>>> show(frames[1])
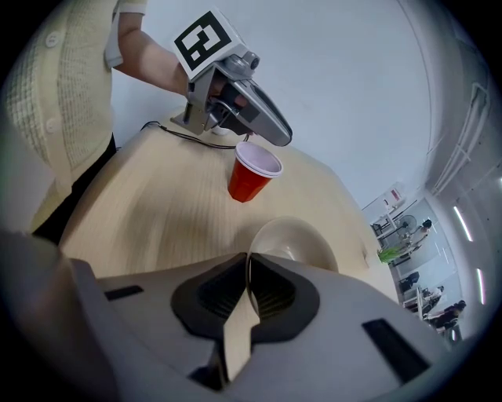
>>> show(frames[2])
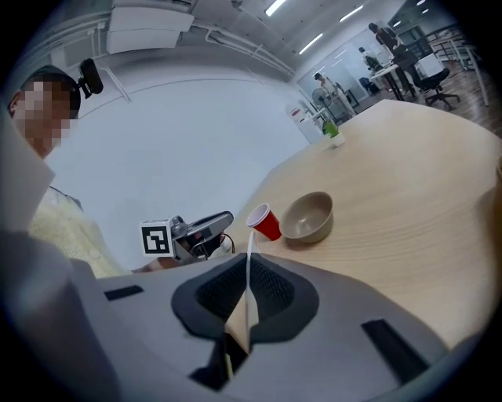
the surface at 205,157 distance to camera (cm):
82.0
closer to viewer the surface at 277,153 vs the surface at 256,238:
surface at 256,238
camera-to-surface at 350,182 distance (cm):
23.6
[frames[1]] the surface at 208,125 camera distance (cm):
16.0
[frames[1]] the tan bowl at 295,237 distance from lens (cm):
14.0
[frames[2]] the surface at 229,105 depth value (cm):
117.9
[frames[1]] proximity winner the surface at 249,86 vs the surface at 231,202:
surface at 249,86
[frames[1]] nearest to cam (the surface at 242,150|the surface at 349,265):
surface at 242,150
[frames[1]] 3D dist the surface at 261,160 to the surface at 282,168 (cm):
4.5
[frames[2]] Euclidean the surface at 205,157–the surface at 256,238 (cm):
71.1
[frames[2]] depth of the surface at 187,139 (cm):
78.2
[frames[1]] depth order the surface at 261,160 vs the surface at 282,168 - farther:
surface at 261,160
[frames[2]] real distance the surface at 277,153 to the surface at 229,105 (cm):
80.5
